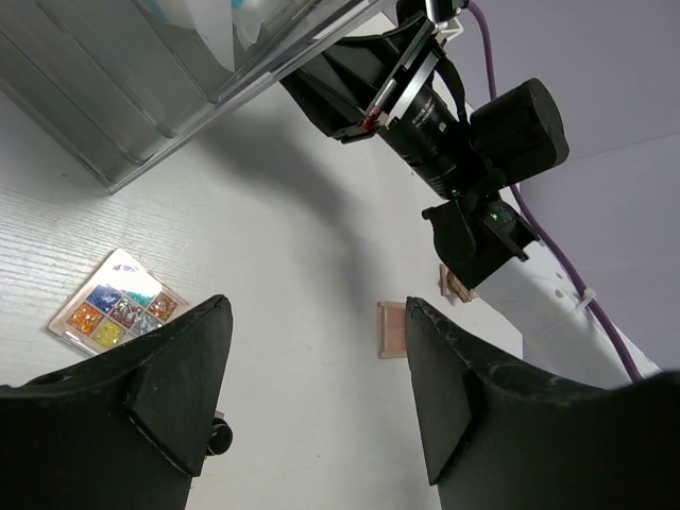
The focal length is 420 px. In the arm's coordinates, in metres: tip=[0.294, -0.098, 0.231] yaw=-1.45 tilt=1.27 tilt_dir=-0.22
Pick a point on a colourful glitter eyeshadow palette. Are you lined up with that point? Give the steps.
Colourful glitter eyeshadow palette: at (123, 303)
Going straight down, the gripper lands at: (105, 331)
Gap right in the image ≈ 0.010 m
Gap up in the image ≈ 0.021 m
Image right, in the arm's axes = (cos(yaw), sin(yaw)) = (cos(-1.45), sin(-1.45)) = (0.121, -0.993)
Image up, in the arm's axes = (-sin(yaw), cos(yaw)) = (0.993, 0.121)
Move = gap right · image right + gap up · image up = 0.010 · (0.121, -0.993) + 0.021 · (0.993, 0.121) = (0.022, -0.007) m
Target = tip + move = (0.294, -0.098) + (0.022, -0.007) = (0.316, -0.105) m
Distance to move = √(0.022² + (-0.007)²) = 0.023 m
Lined up (within 0.02 m)? 0.023 ≥ 0.02, so no
